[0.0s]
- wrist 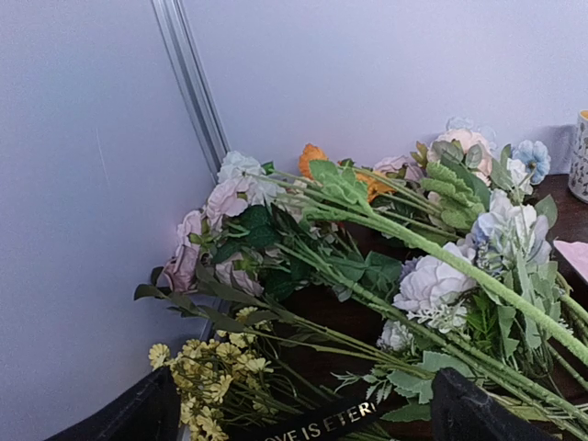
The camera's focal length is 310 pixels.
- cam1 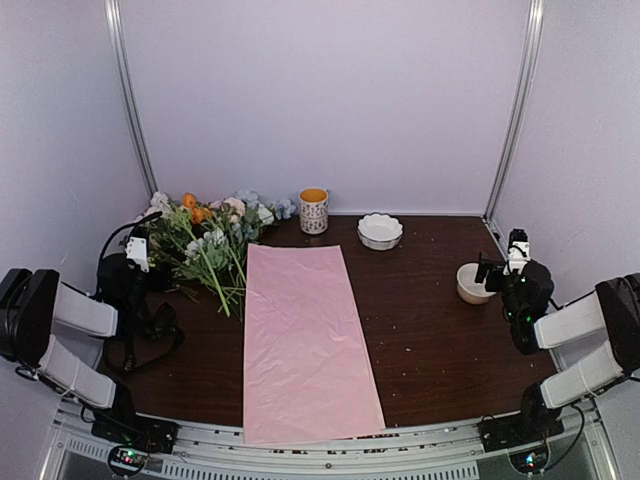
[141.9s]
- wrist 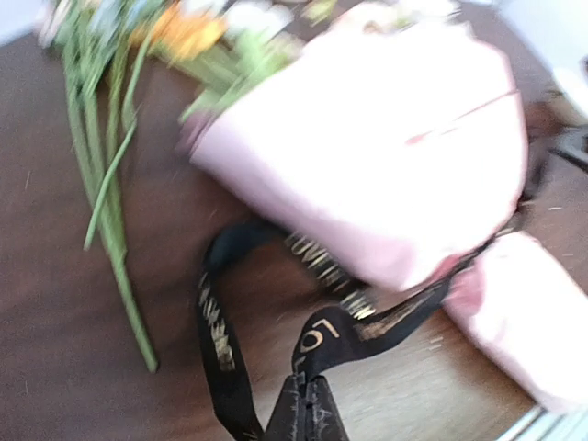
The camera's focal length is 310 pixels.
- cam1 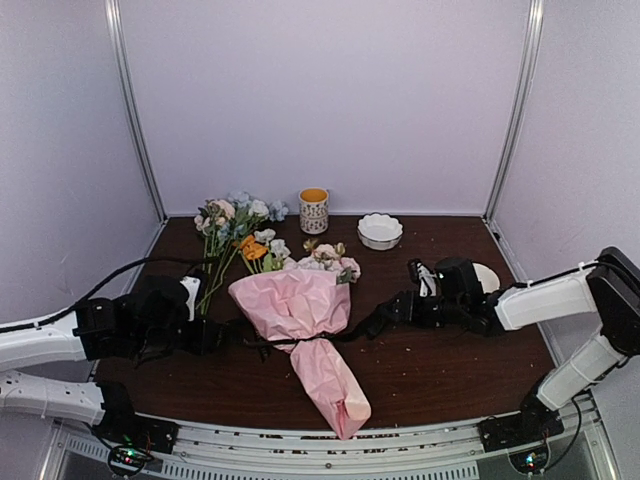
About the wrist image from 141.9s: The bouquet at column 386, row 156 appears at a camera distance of 16 cm.
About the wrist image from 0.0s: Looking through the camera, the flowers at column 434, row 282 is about 18 cm away.
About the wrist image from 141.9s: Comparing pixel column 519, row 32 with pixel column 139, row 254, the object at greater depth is pixel column 519, row 32.
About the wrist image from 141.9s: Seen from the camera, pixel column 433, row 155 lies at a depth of 16 cm.
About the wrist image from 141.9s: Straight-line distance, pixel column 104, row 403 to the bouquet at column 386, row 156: 25 cm.
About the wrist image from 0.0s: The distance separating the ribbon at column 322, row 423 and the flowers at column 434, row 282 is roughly 12 cm.
